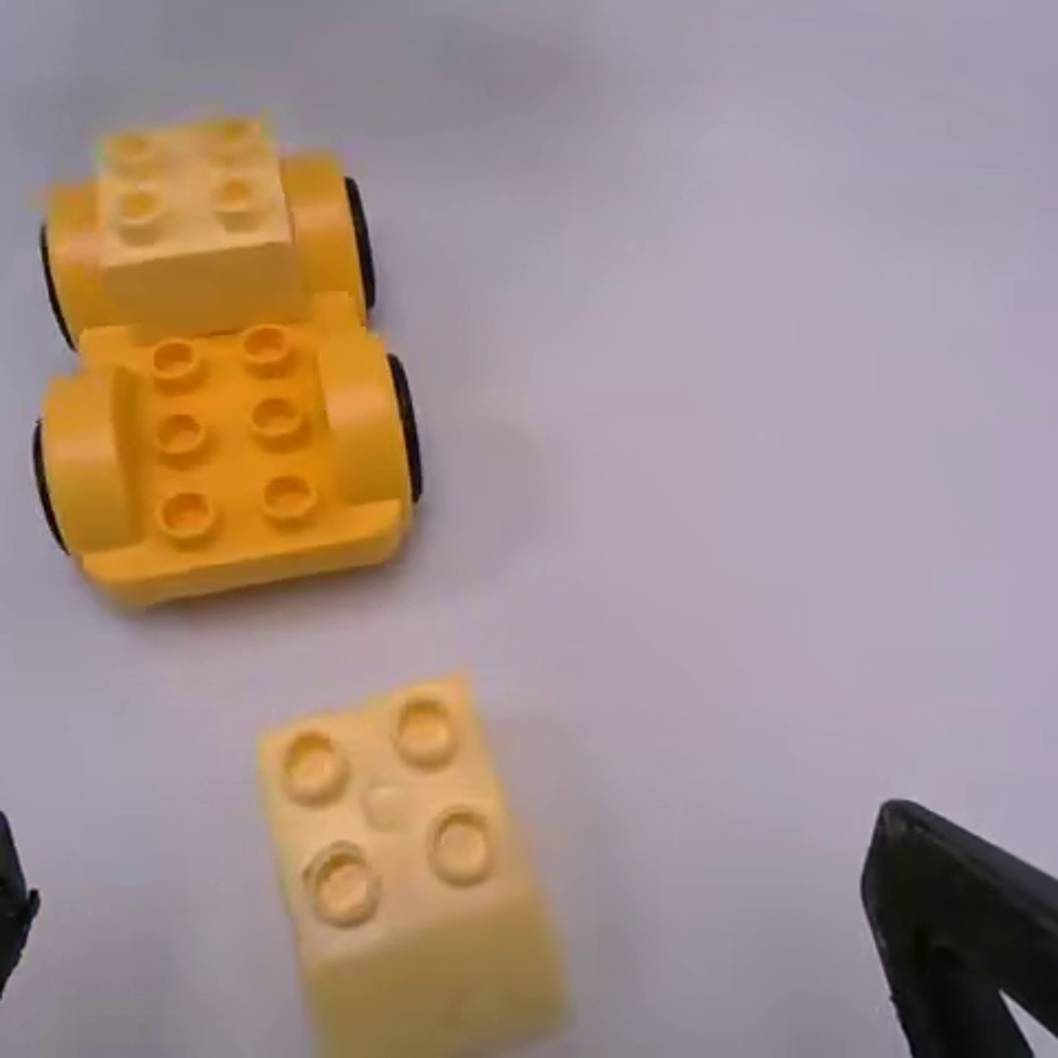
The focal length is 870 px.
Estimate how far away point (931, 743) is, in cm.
14.3
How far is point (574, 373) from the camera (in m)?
0.18
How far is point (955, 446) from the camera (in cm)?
17.3
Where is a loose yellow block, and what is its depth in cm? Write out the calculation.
Pixel: (422, 935)
Edges: (289, 910), (527, 850)
Apparent size = √((527 - 289)² + (910 - 850)²) = 245 px
Physical size ≈ 3.2 cm
Distance = focal length · physical size / apparent size = 870 · 3.2 / 245 = 11.4 cm
